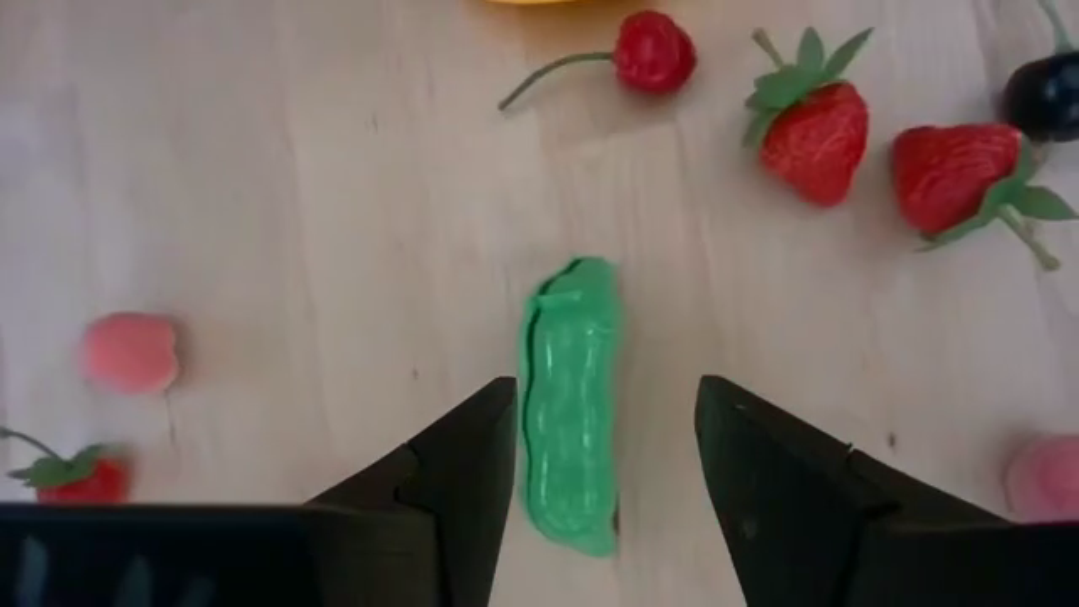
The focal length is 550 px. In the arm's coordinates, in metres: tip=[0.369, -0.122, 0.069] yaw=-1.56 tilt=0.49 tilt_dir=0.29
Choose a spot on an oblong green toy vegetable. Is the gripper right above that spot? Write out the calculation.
Oblong green toy vegetable: pixel (570, 405)
Spot straight below the gripper: (604, 395)
Error right in the picture ≈ -0.010 m
Error up in the picture ≈ -0.003 m
Picture right, in the arm's axes = (cos(yaw), sin(yaw)) = (cos(-1.56), sin(-1.56)) = (0.011, -1.000)
Picture up, in the arm's axes = (-sin(yaw), cos(yaw)) = (1.000, 0.011)
Move = error right × picture right + error up × picture up = -0.010 × (0.011, -1.000) + (-0.003) × (1.000, 0.011) = (-0.003, 0.010) m
New position = tip + move = (0.369, -0.122) + (-0.003, 0.010) = (0.366, -0.112) m
Distance to move = √((-0.003)² + 0.010²) = 0.010 m
Lined up (within 0.02 m)? 0.010 < 0.02, so yes
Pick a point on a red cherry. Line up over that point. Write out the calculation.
Red cherry: pixel (651, 48)
Spot straight below the gripper: (604, 395)
Error right in the picture ≈ 0.015 m
Error up in the picture ≈ 0.106 m
Picture right, in the arm's axes = (cos(yaw), sin(yaw)) = (cos(-1.56), sin(-1.56)) = (0.011, -1.000)
Picture up, in the arm's axes = (-sin(yaw), cos(yaw)) = (1.000, 0.011)
Move = error right × picture right + error up × picture up = 0.015 × (0.011, -1.000) + 0.106 × (1.000, 0.011) = (0.106, -0.014) m
New position = tip + move = (0.369, -0.122) + (0.106, -0.014) = (0.475, -0.136) m
Distance to move = √(0.106² + (-0.014)²) = 0.107 m
Lined up before moving (within 0.02 m)? 0.107 ≥ 0.02, so no
